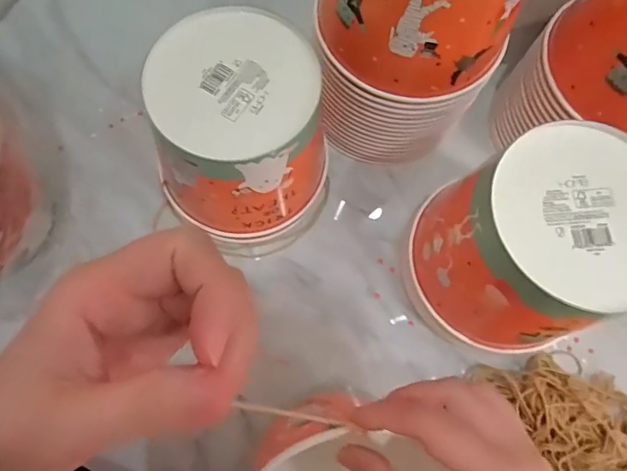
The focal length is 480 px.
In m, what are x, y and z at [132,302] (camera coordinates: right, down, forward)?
(-0.063, 0.023, 0.166)

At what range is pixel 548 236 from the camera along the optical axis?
12.60 inches

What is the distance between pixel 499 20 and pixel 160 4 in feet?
1.23

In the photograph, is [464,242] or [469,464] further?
[464,242]

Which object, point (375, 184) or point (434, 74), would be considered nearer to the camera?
point (434, 74)

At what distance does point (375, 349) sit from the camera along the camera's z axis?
44.7 centimetres

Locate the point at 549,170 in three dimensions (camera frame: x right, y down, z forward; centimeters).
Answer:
(15.9, -4.4, 33.2)

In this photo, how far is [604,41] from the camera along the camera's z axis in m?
0.35

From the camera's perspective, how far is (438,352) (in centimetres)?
45.2

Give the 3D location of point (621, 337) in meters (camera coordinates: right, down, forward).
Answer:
(0.284, 0.094, 0.466)

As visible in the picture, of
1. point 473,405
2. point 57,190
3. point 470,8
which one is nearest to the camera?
point 473,405

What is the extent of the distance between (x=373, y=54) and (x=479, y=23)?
7.5cm

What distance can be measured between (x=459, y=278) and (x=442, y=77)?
152mm

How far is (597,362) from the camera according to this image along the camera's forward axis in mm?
462

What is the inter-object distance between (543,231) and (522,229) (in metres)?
0.02

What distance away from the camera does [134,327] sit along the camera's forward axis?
0.17 m

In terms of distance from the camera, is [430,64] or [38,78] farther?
[38,78]

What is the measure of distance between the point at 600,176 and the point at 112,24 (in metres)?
0.48

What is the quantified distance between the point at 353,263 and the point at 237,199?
5.67 inches

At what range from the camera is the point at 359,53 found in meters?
0.36

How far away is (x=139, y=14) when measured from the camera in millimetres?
511

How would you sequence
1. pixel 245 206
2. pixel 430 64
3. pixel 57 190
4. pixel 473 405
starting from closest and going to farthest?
1. pixel 473 405
2. pixel 430 64
3. pixel 245 206
4. pixel 57 190

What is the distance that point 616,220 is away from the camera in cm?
32.6
